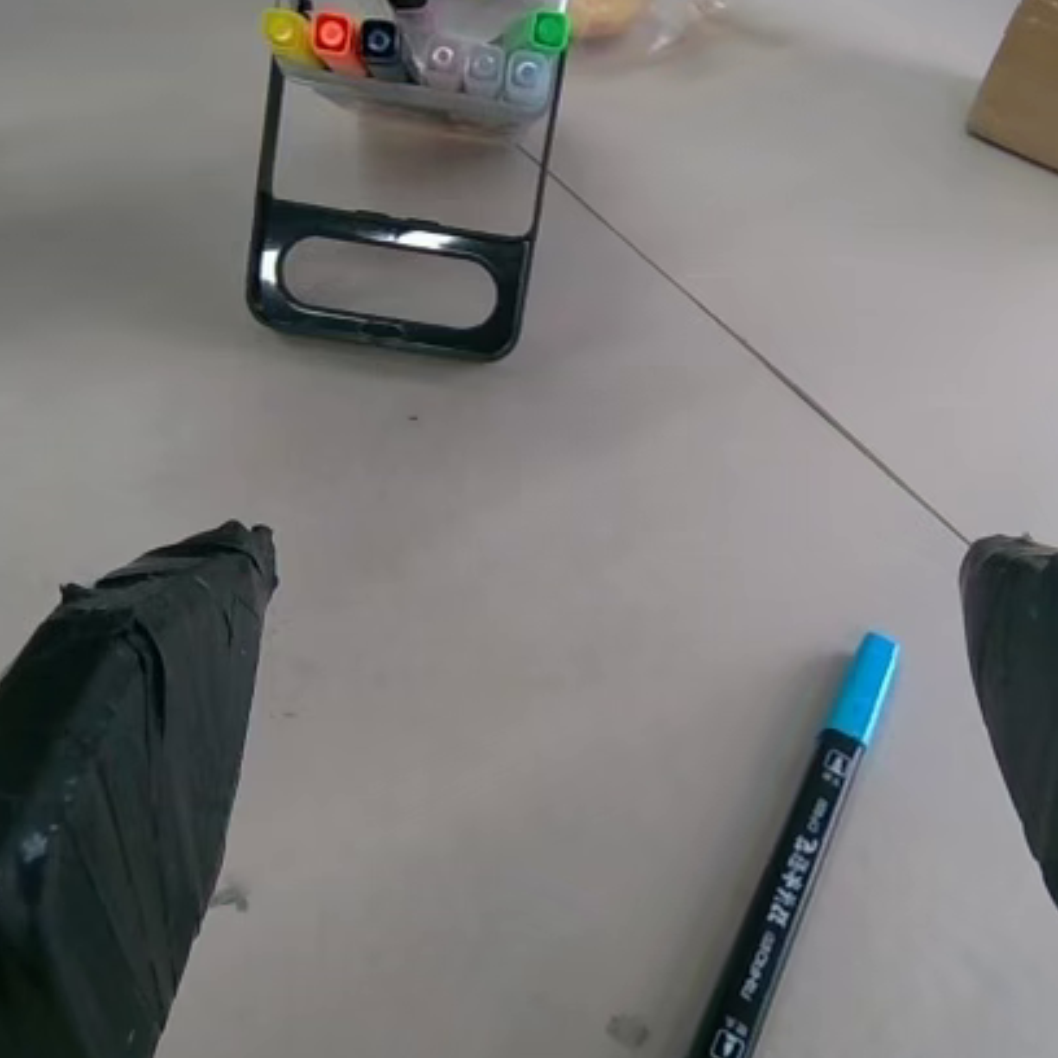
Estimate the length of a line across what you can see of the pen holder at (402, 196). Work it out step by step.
True size ≈ 6.7 cm
Opposite edges: (385, 345), (415, 85)
Apparent size = √((415 - 385)² + (345 - 85)²) = 262 px
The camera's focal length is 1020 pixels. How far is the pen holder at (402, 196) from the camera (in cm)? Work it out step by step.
Depth = focal length · true size / apparent size = 1020 · 6.7 / 262 = 26.1 cm
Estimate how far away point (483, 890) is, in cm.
19.2
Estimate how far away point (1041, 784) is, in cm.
8.5
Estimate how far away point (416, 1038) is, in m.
0.172
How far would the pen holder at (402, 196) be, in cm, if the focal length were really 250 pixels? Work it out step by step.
Depth = focal length · true size / apparent size = 250 · 6.7 / 262 = 6.4 cm
